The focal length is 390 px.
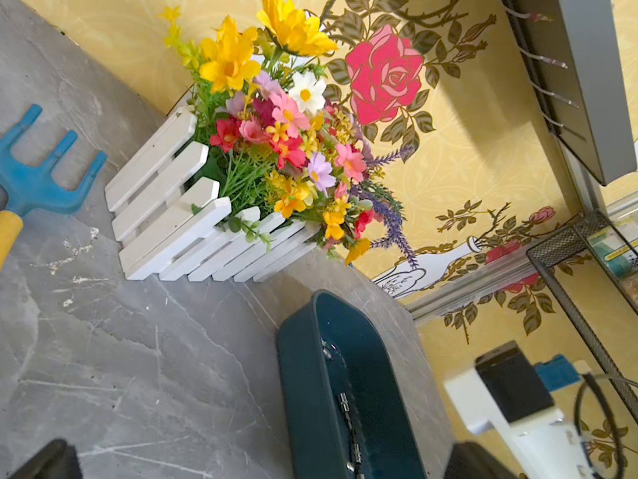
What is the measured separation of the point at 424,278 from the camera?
3.061ft

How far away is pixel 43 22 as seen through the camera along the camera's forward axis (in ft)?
1.204

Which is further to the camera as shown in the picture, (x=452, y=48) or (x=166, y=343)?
(x=452, y=48)

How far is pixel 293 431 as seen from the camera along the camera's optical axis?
1.242 feet

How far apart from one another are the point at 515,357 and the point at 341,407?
0.303 m

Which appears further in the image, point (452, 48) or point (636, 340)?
point (636, 340)

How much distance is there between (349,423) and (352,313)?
0.123 metres

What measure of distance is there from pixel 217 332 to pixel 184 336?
0.046 metres

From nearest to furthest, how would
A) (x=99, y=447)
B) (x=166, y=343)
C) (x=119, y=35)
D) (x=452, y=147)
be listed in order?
(x=99, y=447), (x=166, y=343), (x=119, y=35), (x=452, y=147)

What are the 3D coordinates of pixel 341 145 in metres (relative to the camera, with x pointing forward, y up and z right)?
(0.326, 0.072, 0.016)

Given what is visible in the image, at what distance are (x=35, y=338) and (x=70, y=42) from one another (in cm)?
32.0

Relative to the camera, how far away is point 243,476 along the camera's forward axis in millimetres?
316

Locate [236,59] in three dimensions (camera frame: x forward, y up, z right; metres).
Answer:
(0.215, 0.095, -0.047)

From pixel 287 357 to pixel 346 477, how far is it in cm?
12.8

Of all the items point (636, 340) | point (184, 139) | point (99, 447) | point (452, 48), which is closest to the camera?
point (99, 447)

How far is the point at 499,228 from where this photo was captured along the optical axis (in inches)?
33.65

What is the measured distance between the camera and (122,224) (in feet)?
1.028

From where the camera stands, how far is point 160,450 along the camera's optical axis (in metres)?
0.263

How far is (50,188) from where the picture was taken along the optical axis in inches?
10.68

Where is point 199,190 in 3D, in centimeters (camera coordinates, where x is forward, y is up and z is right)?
(27.1, 3.3, -8.8)

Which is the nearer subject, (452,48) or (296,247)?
(296,247)

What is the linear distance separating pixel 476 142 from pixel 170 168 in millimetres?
533

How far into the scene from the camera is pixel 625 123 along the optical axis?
1.560 feet
